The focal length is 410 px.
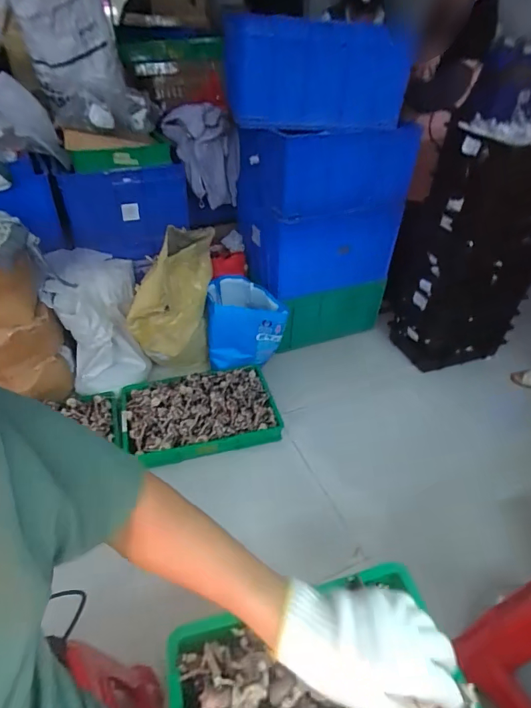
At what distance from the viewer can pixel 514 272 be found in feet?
5.000

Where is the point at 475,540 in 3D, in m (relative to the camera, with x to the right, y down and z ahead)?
(0.714, 0.635, 1.392)

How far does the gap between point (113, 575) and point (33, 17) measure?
1788mm

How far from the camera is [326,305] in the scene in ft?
5.970

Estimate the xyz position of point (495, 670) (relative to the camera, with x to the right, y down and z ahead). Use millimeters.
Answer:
(453, 623, 806)

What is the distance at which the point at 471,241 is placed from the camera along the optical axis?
4.673 feet

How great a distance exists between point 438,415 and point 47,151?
1815 mm

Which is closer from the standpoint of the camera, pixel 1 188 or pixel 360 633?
pixel 360 633

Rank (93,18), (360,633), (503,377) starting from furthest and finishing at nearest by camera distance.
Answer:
1. (503,377)
2. (93,18)
3. (360,633)

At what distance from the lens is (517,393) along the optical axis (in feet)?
5.754

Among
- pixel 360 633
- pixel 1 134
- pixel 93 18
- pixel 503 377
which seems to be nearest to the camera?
pixel 360 633

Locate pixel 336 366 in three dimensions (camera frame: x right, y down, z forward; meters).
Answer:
(0.320, 0.056, 1.853)

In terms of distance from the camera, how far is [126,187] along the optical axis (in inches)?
59.57

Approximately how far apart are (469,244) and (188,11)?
1.861 metres

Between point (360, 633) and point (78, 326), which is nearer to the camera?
point (360, 633)

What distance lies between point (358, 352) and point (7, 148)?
1509 millimetres

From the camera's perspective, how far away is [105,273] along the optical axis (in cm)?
152.0

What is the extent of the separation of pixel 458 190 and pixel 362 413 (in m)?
0.946

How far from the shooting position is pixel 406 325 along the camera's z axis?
1800 millimetres

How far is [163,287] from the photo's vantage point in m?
1.449

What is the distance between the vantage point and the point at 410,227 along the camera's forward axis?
175.8cm

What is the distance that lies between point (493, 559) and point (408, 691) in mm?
1225

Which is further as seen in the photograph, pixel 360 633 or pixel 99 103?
pixel 99 103
